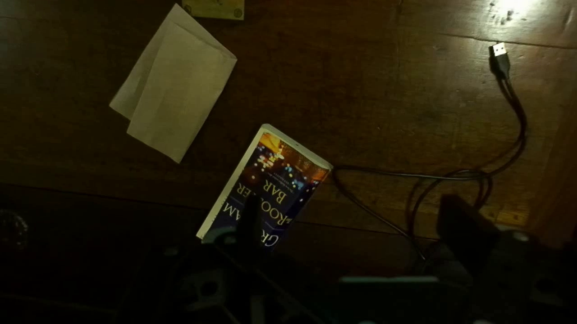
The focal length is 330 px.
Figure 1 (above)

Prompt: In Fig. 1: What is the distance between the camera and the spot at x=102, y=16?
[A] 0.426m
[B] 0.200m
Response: [A] 0.426m

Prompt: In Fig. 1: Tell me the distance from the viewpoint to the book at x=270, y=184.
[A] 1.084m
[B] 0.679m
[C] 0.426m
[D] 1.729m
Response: [C] 0.426m

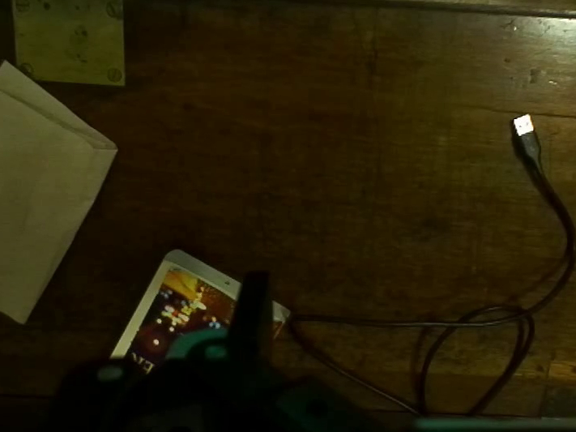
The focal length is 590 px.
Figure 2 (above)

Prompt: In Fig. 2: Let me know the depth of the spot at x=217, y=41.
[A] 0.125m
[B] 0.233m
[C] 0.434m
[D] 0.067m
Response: [C] 0.434m

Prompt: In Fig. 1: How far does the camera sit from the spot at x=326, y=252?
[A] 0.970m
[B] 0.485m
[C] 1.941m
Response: [B] 0.485m

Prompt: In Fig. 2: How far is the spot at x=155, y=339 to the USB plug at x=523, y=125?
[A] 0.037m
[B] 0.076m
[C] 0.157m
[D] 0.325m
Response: [D] 0.325m

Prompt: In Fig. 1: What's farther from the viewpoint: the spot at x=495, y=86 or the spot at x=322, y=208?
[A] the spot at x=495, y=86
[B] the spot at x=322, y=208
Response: [B] the spot at x=322, y=208

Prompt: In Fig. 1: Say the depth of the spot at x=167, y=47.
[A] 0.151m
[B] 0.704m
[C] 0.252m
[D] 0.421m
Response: [D] 0.421m

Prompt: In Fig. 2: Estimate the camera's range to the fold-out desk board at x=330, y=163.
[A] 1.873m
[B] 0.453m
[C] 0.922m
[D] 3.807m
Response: [B] 0.453m

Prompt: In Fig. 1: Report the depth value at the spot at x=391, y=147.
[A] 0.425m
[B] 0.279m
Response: [A] 0.425m

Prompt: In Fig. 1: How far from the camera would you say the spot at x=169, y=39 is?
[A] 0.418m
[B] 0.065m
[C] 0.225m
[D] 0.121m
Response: [A] 0.418m

